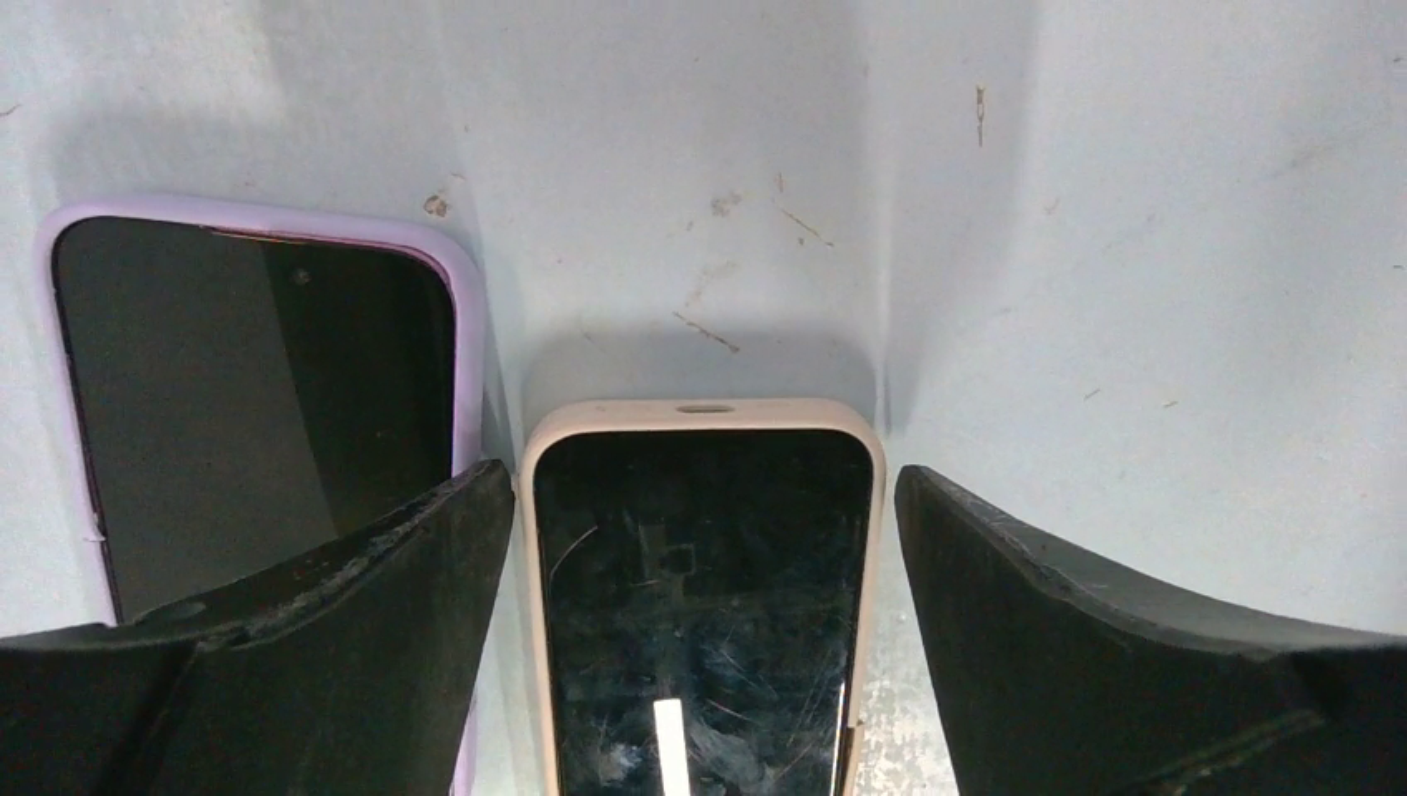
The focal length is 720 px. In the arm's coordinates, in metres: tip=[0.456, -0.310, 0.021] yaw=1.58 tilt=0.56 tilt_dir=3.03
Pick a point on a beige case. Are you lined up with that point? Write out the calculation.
Beige case: pixel (778, 413)
Spot straight below the gripper: (696, 484)
Error right in the picture: about 0.017 m
Error up in the picture: about 0.015 m
Picture right, in the arm's axes = (cos(yaw), sin(yaw)) = (cos(1.58), sin(1.58)) = (-0.009, 1.000)
Picture up, in the arm's axes = (-sin(yaw), cos(yaw)) = (-1.000, -0.009)
Move = error right * picture right + error up * picture up = 0.017 * (-0.009, 1.000) + 0.015 * (-1.000, -0.009) = (-0.015, 0.017) m
New position = tip + move = (0.456, -0.310) + (-0.015, 0.017) = (0.441, -0.293) m
Length of the move = sqrt((-0.015)^2 + 0.017^2) = 0.023 m
Lined up (within 0.02 m)? 0.023 >= 0.02, so no
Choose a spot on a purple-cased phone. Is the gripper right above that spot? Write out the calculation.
Purple-cased phone: pixel (231, 216)
Spot straight below the gripper: (696, 484)
Error right in the picture: about -0.082 m
Error up in the picture: about 0.055 m
Picture right, in the arm's axes = (cos(yaw), sin(yaw)) = (cos(1.58), sin(1.58)) = (-0.009, 1.000)
Picture up, in the arm's axes = (-sin(yaw), cos(yaw)) = (-1.000, -0.009)
Move = error right * picture right + error up * picture up = -0.082 * (-0.009, 1.000) + 0.055 * (-1.000, -0.009) = (-0.054, -0.082) m
New position = tip + move = (0.456, -0.310) + (-0.054, -0.082) = (0.402, -0.392) m
Length of the move = sqrt((-0.054)^2 + (-0.082)^2) = 0.098 m
Lined up (within 0.02 m)? 0.098 >= 0.02, so no
